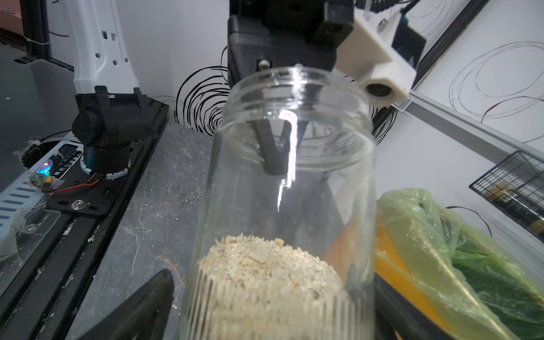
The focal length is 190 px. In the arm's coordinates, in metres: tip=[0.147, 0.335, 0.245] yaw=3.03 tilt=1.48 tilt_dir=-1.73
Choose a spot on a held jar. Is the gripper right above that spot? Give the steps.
Held jar: pixel (288, 176)
Where the gripper would land: (267, 277)
Gap right in the image ≈ -0.021 m, ignoring height (the point only appears right of the landing spot because of the viewpoint)
Gap up in the image ≈ 0.000 m
Image right, in the arm's axes = (cos(yaw), sin(yaw)) = (cos(3.03), sin(3.03)) = (-0.994, 0.111)
Image up, in the arm's axes = (-sin(yaw), cos(yaw)) = (-0.111, -0.994)
Move = gap right · image right + gap up · image up = -0.021 · (-0.994, 0.111) + 0.000 · (-0.111, -0.994) = (0.021, -0.002) m
Target = tip + move = (0.147, 0.335) + (0.021, -0.002) = (0.168, 0.333) m
Distance to move = √(0.021² + (-0.002)²) = 0.021 m
Lined up (within 0.02 m)? 0.021 ≥ 0.02, so no
